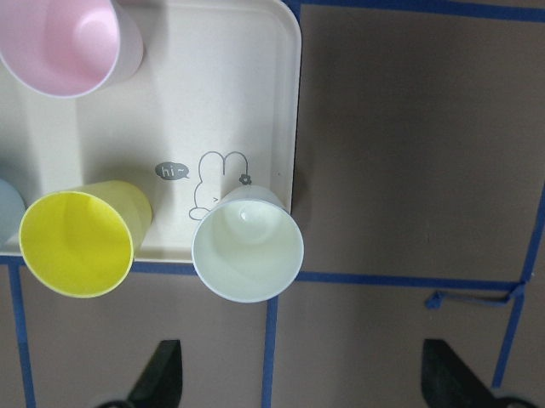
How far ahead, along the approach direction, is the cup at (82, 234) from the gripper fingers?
roughly 0.156 meters

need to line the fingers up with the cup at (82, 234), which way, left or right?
left

